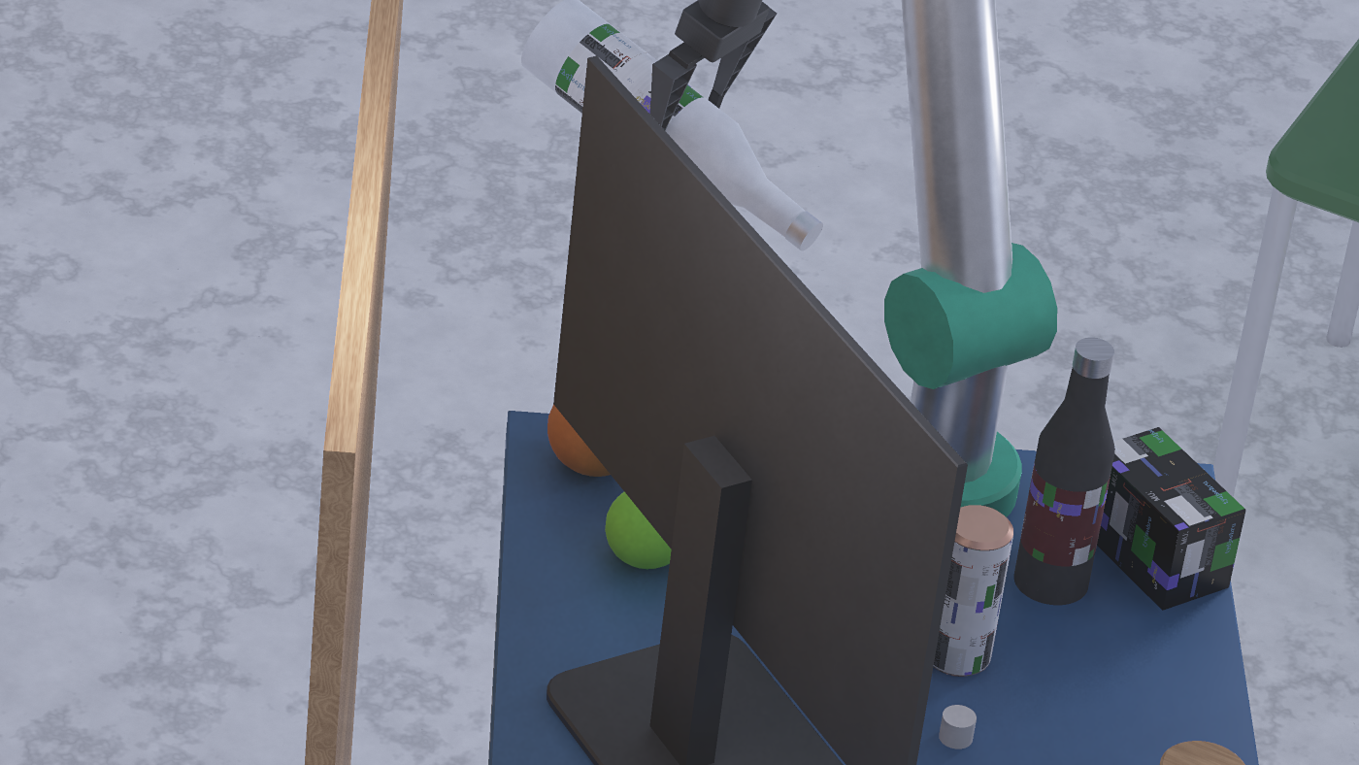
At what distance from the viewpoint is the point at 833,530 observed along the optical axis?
307.3 cm

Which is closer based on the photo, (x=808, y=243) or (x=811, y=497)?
(x=811, y=497)

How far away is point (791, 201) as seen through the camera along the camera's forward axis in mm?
3796

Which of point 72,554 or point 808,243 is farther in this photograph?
point 72,554

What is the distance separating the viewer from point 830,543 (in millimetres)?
3081

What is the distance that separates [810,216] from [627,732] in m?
0.619

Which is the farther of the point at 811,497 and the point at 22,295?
the point at 22,295

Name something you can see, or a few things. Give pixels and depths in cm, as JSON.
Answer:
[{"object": "box", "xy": [1169, 521], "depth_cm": 349.3}, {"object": "can", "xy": [974, 591], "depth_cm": 338.9}]

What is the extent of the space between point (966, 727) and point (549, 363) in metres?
1.679

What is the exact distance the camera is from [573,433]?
3.557m

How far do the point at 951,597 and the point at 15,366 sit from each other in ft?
5.788

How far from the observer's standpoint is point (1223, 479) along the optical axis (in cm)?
483.8

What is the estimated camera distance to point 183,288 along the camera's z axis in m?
5.027

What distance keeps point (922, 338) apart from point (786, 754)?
368mm

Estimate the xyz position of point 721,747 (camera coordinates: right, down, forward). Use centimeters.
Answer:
(3.2, 27.3, 333.9)

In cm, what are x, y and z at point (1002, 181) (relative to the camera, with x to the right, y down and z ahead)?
(25.1, -15.7, 346.7)

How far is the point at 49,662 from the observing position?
177.16 inches

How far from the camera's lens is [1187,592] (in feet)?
11.603
